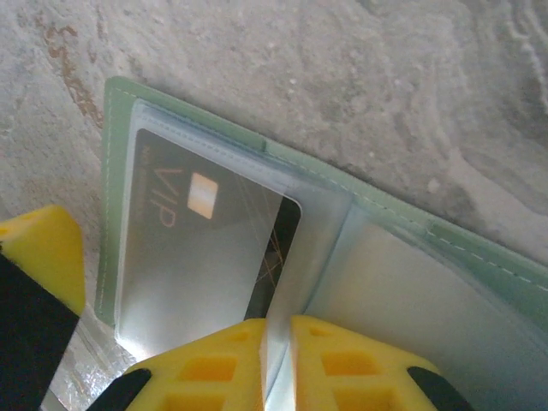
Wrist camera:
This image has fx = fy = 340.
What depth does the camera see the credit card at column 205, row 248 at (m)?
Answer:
0.098 metres
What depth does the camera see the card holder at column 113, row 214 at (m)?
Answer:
0.125 metres
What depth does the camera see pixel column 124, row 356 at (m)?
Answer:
0.158 metres
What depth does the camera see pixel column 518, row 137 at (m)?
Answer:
0.062 metres
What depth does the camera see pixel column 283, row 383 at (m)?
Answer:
0.096 metres
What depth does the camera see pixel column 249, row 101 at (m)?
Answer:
0.090 metres
